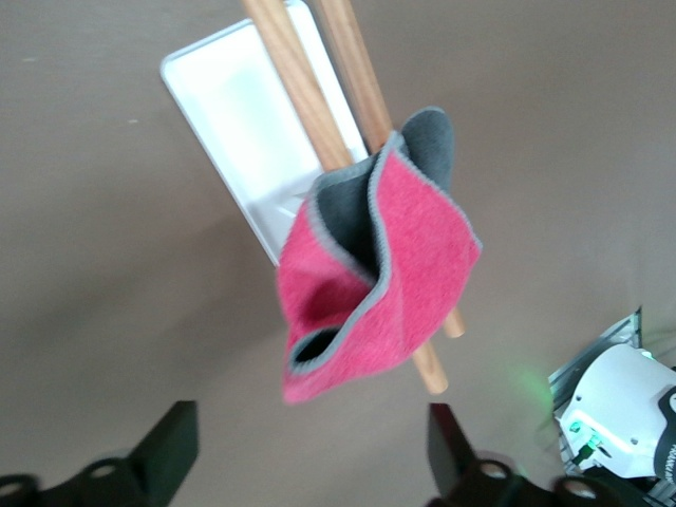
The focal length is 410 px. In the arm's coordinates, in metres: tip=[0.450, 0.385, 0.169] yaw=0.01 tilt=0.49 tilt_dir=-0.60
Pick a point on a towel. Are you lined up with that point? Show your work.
Towel: pixel (381, 250)
Where the gripper would land: (237, 269)
Offset right in the image ~ 0.032 m
Offset up in the image ~ 0.063 m
Image right, in the arm's axes = (cos(yaw), sin(yaw)) = (cos(0.01), sin(0.01)) = (1.000, 0.010)
Image up, in the arm's axes = (-sin(yaw), cos(yaw)) = (-0.010, 1.000)
Move = offset right * image right + offset up * image up = 0.032 * (1.000, 0.010) + 0.063 * (-0.010, 1.000) = (0.031, 0.063) m
Target = tip + move = (0.450, 0.385) + (0.031, 0.063) = (0.481, 0.448) m
Distance to move = sqrt(0.031**2 + 0.063**2) = 0.070 m
Lined up (within 0.02 m)? 0.070 >= 0.02, so no
